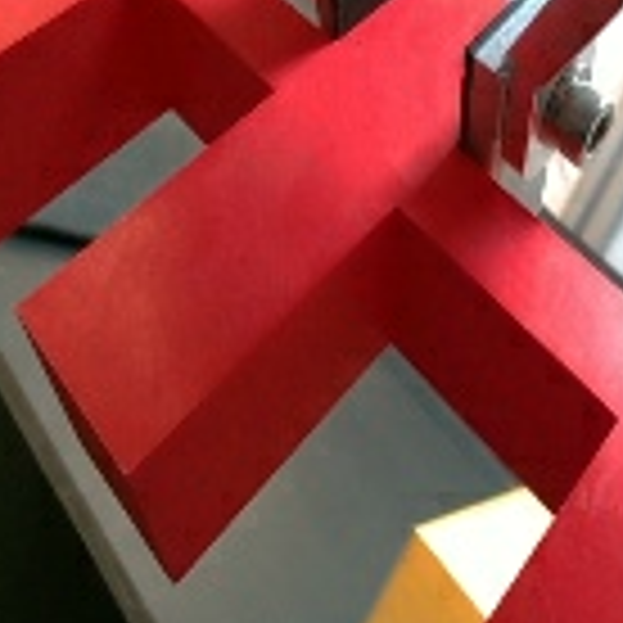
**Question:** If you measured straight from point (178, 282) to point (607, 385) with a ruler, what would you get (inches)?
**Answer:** 2.5

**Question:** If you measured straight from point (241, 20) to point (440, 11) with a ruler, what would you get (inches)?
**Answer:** 1.5

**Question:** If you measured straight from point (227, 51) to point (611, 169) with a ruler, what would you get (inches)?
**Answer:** 21.0

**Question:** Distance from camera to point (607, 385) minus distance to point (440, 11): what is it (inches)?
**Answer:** -1.6

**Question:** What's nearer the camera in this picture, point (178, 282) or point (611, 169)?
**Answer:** point (178, 282)

